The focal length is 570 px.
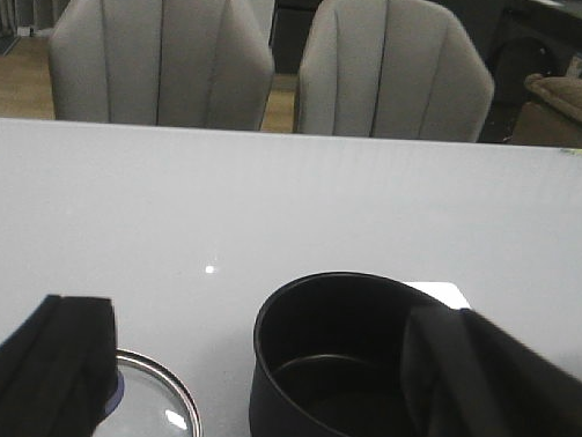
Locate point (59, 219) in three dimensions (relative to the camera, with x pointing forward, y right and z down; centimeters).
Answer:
(62.5, -25.9, 0.1)

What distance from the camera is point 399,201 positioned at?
78.3 cm

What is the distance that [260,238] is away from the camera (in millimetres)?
652

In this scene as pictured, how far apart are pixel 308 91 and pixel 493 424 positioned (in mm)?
1214

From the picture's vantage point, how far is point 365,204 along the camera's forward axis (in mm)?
765

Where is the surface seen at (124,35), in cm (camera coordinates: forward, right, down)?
(123.0, -36.7, -40.4)

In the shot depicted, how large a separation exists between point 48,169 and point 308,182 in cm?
34.5

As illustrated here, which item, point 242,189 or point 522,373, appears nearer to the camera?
point 522,373

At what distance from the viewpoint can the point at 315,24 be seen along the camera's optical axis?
4.260ft

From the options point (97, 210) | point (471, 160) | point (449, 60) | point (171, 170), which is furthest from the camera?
point (449, 60)

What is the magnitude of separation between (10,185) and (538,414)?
700 mm

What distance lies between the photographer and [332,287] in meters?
0.462

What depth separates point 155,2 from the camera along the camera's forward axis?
125.5 centimetres

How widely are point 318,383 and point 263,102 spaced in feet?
2.955

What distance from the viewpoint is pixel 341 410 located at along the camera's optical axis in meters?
0.450

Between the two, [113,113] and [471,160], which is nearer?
[471,160]

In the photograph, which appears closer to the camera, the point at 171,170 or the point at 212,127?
the point at 171,170

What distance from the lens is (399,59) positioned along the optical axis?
4.544 ft

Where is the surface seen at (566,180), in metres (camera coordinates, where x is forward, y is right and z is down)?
(0.929, 0.436, -0.060)

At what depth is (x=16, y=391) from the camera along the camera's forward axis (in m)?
0.080

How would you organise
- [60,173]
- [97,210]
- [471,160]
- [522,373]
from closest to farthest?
[522,373]
[97,210]
[60,173]
[471,160]

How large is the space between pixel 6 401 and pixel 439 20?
1437 mm

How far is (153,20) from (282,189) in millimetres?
707
